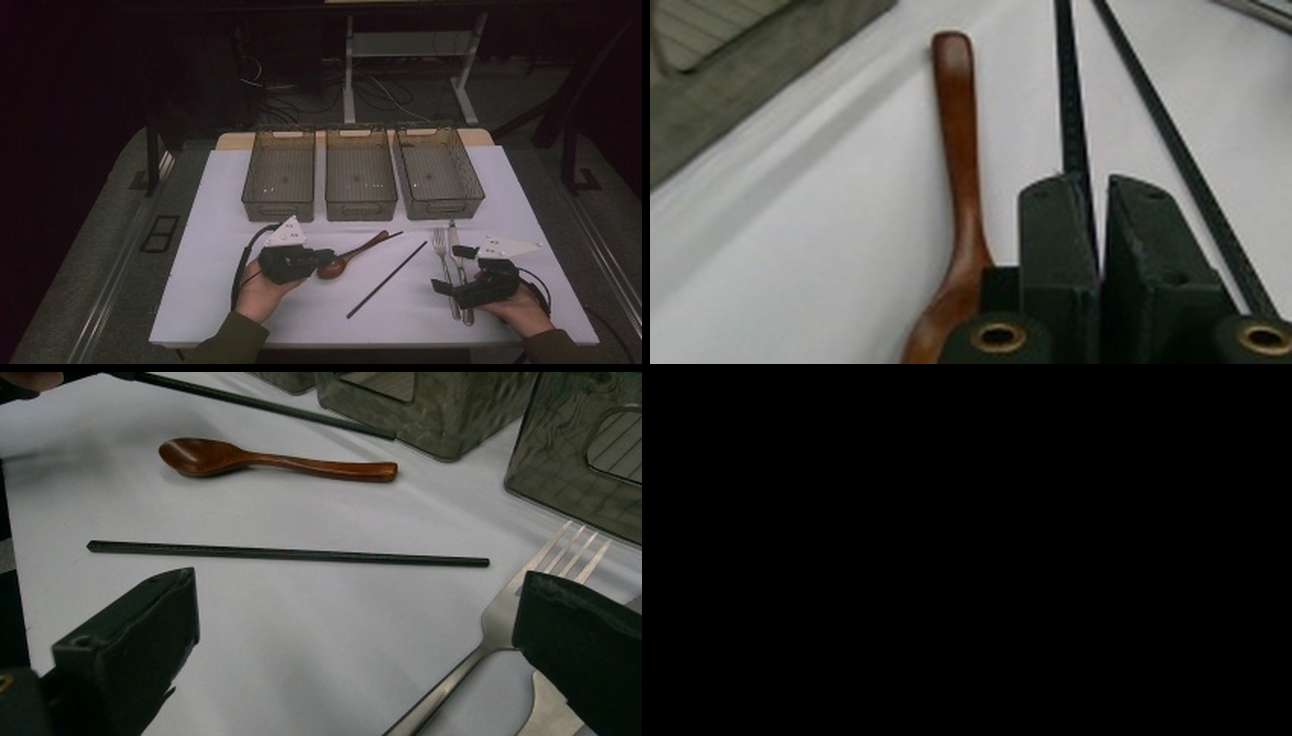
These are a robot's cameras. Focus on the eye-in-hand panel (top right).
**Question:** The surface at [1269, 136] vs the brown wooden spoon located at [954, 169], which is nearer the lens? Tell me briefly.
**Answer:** Pretty sure it's the brown wooden spoon located at [954, 169].

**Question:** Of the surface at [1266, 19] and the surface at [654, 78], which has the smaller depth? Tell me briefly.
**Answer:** That would be the surface at [654, 78].

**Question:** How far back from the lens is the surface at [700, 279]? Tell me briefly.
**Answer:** Close to 19.3 centimeters.

